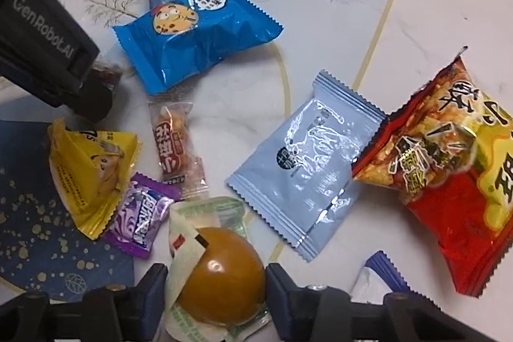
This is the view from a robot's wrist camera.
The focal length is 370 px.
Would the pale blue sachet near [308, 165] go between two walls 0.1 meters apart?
yes
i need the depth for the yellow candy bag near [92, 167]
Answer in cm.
approximately 17.4 centimeters
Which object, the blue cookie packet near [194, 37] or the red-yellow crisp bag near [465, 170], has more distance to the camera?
the blue cookie packet
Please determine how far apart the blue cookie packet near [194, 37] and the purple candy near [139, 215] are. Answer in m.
approximately 0.101 meters
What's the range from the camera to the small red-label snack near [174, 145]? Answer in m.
approximately 0.197 meters
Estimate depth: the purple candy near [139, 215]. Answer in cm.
approximately 19.0 centimeters
